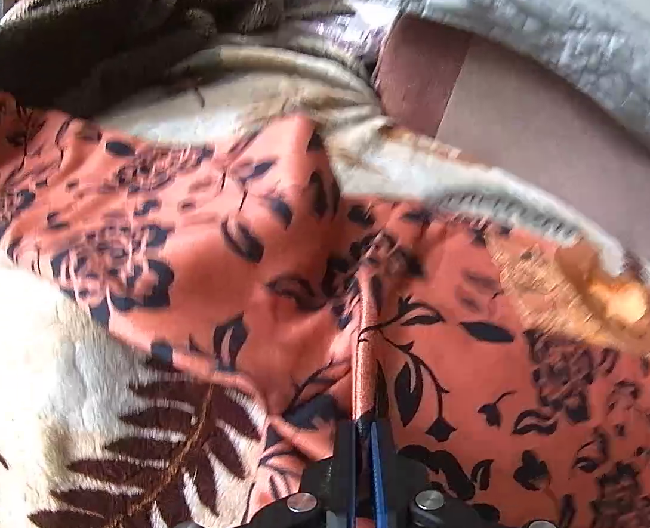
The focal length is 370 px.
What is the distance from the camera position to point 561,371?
0.626 ft

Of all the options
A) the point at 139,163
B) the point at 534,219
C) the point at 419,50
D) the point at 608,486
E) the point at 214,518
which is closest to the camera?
the point at 214,518

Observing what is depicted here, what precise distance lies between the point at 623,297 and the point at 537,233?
0.108m

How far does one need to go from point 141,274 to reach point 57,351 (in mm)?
53

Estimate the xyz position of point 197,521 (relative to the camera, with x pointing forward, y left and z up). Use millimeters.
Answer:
(112, 54, -98)

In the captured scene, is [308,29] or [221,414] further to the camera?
[308,29]

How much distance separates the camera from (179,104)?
0.329 m

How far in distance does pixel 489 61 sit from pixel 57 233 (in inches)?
18.14

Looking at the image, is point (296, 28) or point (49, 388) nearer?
point (49, 388)

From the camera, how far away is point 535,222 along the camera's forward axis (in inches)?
13.12

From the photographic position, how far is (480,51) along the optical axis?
37.0cm

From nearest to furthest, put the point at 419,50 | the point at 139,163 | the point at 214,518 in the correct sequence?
the point at 214,518 → the point at 139,163 → the point at 419,50

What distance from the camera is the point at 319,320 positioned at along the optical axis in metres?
0.172

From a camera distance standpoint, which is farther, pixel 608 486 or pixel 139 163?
pixel 139 163

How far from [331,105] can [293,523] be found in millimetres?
393

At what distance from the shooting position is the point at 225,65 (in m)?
0.370

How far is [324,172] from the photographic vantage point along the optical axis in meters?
0.208

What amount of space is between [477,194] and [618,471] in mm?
272

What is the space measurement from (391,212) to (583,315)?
174mm

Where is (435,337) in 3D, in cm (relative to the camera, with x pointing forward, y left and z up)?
(19.3, -6.1, -4.0)

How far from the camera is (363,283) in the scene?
0.193 metres

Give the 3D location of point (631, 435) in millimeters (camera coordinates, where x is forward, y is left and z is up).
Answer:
(160, -204, -104)

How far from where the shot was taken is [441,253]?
0.245 meters
